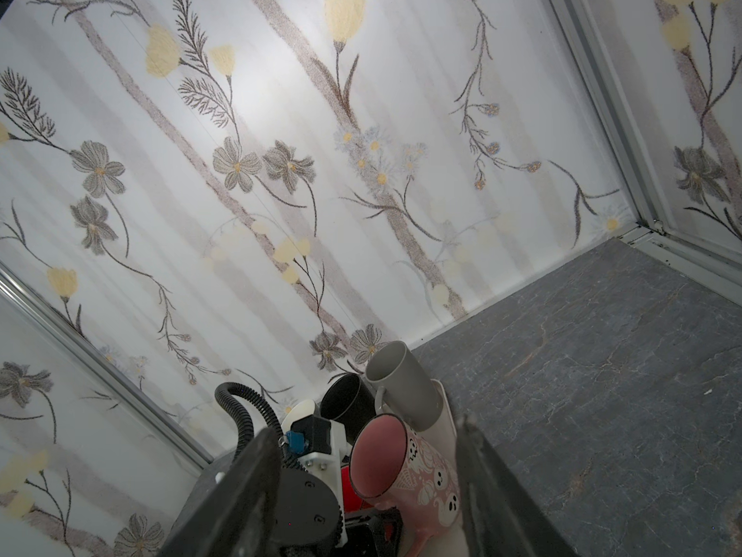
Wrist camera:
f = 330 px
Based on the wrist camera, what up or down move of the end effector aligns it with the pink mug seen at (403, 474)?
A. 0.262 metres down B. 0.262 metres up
A

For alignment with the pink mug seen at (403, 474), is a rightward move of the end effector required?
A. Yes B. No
A

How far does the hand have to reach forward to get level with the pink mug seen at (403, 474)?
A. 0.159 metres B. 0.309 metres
A

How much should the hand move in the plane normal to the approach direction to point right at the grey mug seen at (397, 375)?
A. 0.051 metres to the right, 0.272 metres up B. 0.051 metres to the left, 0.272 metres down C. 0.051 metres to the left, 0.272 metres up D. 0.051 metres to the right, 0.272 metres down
D

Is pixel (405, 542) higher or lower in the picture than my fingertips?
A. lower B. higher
A

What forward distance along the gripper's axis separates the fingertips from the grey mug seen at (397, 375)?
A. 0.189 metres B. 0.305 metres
B

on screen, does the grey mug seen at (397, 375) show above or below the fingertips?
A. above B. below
A

